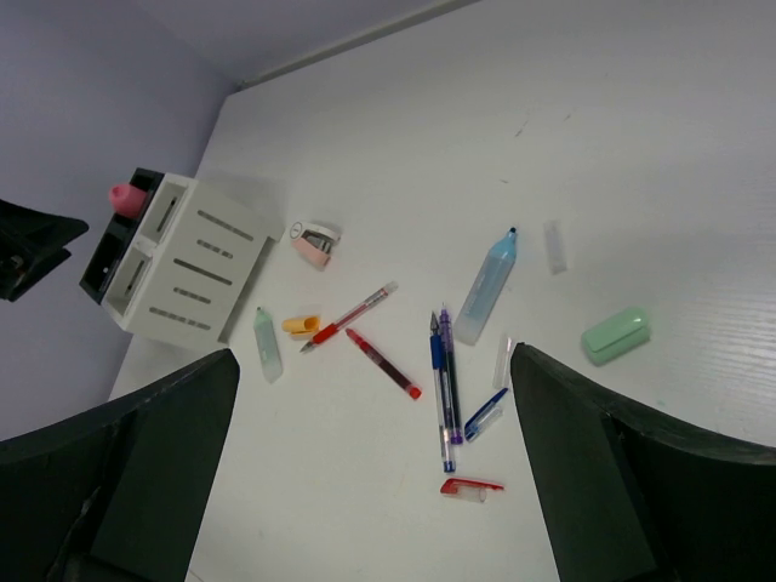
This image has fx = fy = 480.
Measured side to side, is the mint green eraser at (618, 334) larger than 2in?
no
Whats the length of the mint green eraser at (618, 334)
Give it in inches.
1.7
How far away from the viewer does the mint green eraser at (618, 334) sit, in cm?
31.5
